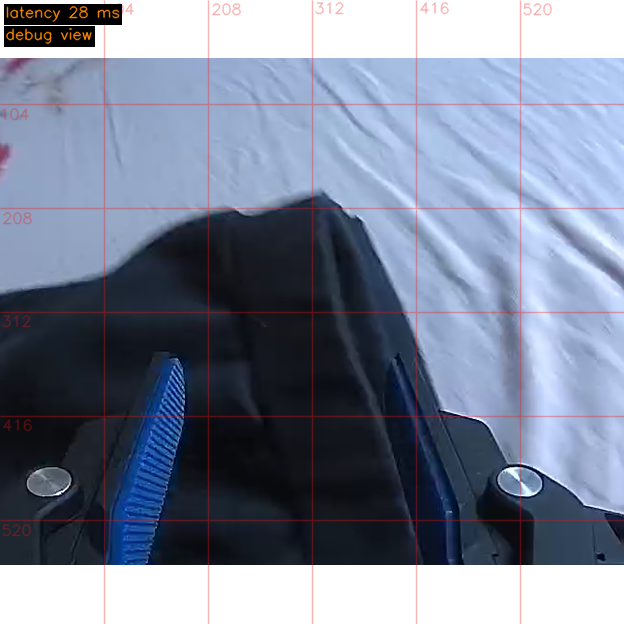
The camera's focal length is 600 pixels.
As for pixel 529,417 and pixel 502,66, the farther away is pixel 502,66.
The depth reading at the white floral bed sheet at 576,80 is 30 cm.
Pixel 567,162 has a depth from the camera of 28 cm.
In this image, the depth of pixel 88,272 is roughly 35 cm.
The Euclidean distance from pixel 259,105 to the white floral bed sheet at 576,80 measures 21 cm.
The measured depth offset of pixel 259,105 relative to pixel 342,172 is 6 cm.
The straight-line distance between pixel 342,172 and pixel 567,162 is 12 cm.
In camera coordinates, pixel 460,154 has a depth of 30 cm.
